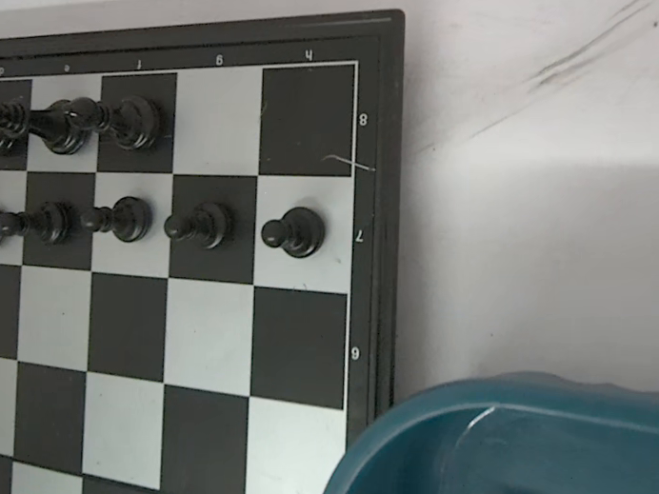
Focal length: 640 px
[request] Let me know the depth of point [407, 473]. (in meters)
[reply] 0.203 meters
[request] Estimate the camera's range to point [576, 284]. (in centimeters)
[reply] 19.9 centimeters
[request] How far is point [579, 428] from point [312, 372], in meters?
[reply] 0.086 meters
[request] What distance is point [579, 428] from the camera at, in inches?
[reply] 7.8 inches
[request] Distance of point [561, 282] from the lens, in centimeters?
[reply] 20.1 centimeters
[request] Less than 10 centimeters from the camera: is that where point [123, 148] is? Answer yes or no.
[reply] no
